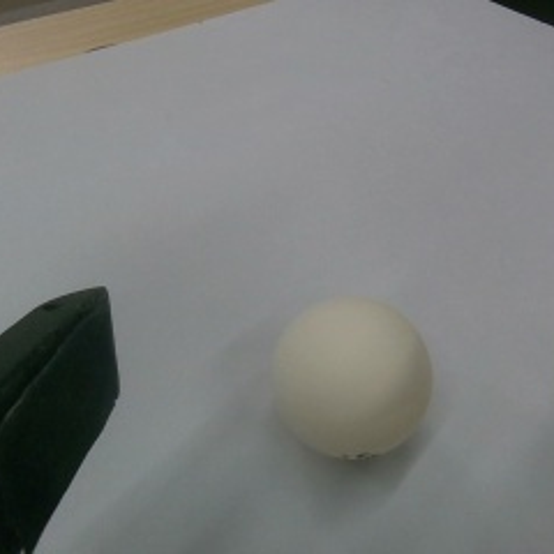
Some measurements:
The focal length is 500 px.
the white ball width estimate (cm)	3.7
lens-to-white ball distance (cm)	11.3
